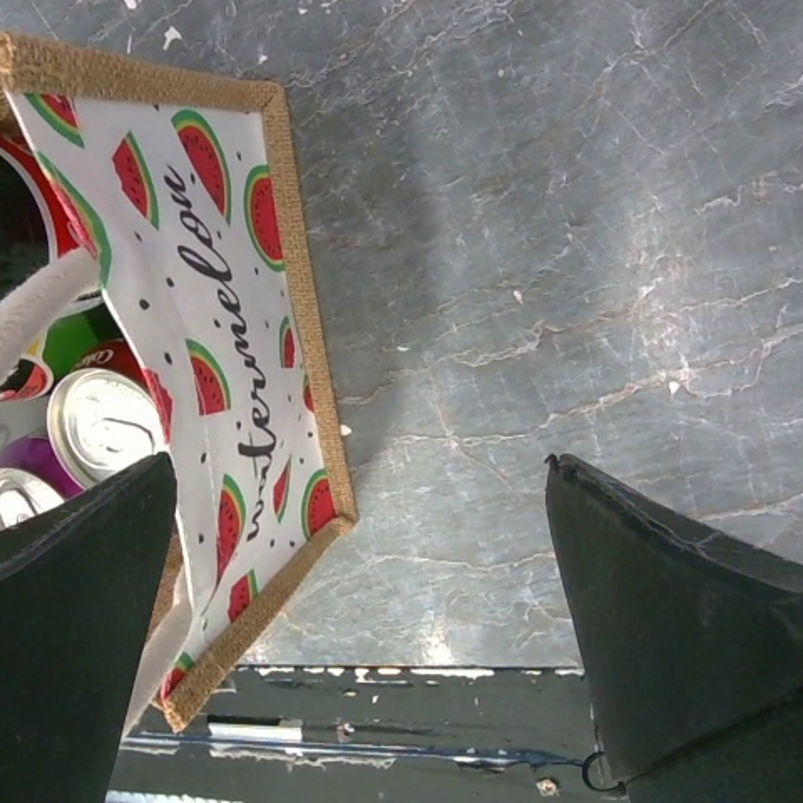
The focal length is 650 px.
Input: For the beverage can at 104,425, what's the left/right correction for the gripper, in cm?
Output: left 9.2
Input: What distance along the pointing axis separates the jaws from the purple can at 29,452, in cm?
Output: 6.9
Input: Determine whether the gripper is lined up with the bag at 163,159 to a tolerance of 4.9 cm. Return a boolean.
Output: false
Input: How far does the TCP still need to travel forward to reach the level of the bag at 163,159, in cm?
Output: 12.3
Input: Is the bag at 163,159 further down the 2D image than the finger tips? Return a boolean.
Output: false
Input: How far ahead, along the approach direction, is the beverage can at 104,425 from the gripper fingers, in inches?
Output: 2.4
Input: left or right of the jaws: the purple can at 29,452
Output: left
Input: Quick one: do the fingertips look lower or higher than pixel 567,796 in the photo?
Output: higher
